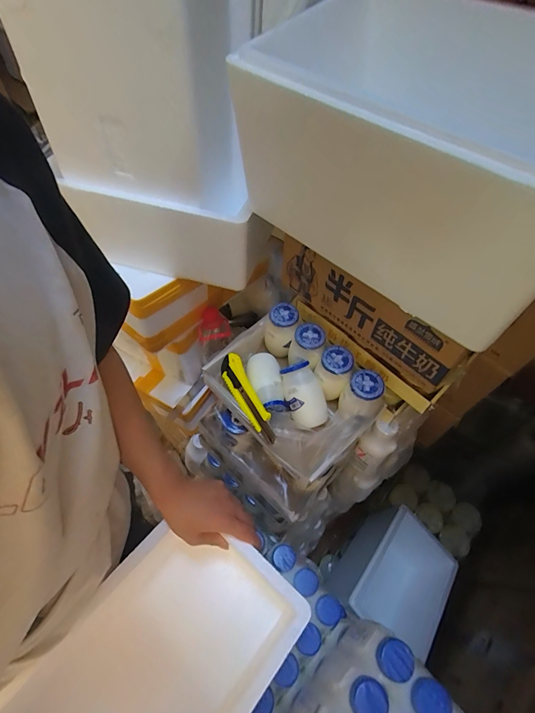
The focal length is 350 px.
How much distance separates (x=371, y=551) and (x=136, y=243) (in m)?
1.102

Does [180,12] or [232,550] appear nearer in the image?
[180,12]

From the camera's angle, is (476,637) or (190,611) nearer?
(190,611)

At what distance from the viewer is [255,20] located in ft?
1.487

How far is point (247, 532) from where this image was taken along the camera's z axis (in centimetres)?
48.4

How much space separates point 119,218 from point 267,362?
1.014 feet

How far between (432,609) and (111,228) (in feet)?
4.050

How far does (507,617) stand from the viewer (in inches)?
30.13

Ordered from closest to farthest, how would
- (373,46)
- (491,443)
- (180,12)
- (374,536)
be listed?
(180,12), (373,46), (374,536), (491,443)

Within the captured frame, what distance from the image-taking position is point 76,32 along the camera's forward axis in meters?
0.357

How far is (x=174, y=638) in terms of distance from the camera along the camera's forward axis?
0.535 m

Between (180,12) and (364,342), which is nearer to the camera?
(180,12)

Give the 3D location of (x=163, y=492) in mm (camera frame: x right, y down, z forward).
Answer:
(-133, 175, 453)

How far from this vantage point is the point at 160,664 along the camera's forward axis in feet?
1.683

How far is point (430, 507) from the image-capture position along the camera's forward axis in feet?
3.502

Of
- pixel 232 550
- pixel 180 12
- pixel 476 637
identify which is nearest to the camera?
pixel 180 12

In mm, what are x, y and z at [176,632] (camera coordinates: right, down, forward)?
(-139, 423, 540)

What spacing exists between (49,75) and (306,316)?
0.444 meters

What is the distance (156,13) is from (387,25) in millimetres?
266

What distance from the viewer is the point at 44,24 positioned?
36.0 cm

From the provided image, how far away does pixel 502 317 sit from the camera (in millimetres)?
320

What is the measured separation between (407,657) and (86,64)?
74.9 centimetres

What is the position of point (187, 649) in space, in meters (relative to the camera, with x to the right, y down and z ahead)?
(-0.120, 0.441, 0.531)
